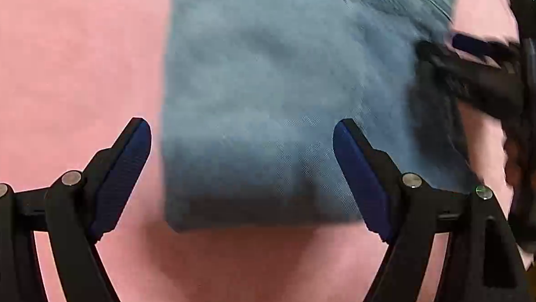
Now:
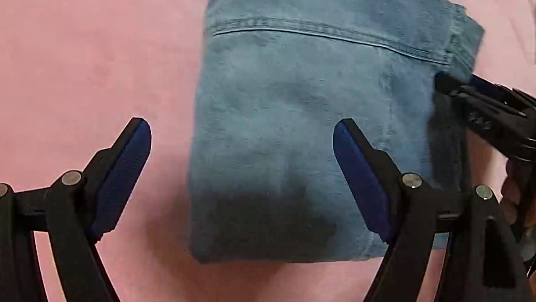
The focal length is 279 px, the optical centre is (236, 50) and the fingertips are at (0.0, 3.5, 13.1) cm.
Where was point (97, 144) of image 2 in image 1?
[78, 122]
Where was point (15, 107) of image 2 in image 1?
[2, 94]
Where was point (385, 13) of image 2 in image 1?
out of view
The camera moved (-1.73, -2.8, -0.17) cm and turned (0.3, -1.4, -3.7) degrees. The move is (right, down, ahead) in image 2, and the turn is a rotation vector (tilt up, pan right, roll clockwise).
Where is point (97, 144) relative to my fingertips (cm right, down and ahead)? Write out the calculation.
In image 1: (78, 122)
Lens distortion: too large to triangulate
Depth ≈ 22.2 cm
Right of the camera ≈ -12.8 cm
Down from the camera ≈ 8.6 cm
Offset = (right, down, depth) - fingertips = (-12.8, 8.6, 22.2) - (0.0, 3.5, 13.1) = (-12.8, 5.1, 9.1) cm
Between the fingers? no
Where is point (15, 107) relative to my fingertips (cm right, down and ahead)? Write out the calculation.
In image 1: (2, 94)
Lens distortion: too large to triangulate
Depth ≈ 23.1 cm
Right of the camera ≈ -24.5 cm
Down from the camera ≈ 6.3 cm
Offset = (right, down, depth) - fingertips = (-24.5, 6.3, 23.1) - (0.0, 3.5, 13.1) = (-24.5, 2.8, 10.0) cm
Between the fingers? no
